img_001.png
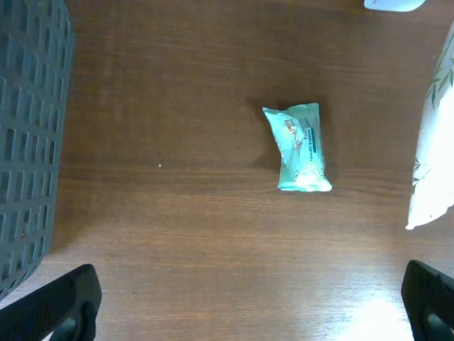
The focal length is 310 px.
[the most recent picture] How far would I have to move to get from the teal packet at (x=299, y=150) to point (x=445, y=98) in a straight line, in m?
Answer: Approximately 0.170 m.
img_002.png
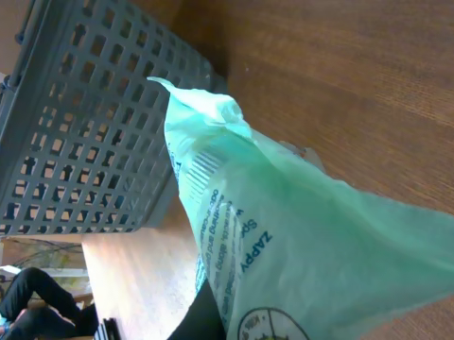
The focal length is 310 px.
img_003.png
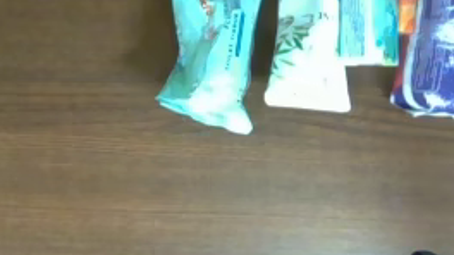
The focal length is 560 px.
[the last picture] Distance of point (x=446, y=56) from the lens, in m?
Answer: Approximately 0.441 m.
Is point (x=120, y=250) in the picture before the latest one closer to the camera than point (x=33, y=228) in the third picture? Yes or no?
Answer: No.
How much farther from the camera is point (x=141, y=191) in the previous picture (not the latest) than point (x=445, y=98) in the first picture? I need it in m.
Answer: 0.293 m.
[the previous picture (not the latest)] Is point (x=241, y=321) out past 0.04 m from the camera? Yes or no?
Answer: Yes.
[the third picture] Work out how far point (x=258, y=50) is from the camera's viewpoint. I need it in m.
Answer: Approximately 0.450 m.
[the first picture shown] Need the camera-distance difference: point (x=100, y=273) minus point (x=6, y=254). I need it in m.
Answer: Approximately 0.118 m.
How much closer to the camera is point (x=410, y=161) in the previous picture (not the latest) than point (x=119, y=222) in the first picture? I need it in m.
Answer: 0.140 m.
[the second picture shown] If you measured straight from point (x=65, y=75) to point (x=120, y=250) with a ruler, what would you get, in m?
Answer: Approximately 0.438 m.
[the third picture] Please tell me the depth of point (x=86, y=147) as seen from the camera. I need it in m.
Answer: Approximately 0.410 m.
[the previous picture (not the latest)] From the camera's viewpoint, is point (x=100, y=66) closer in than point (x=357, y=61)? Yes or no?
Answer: No.
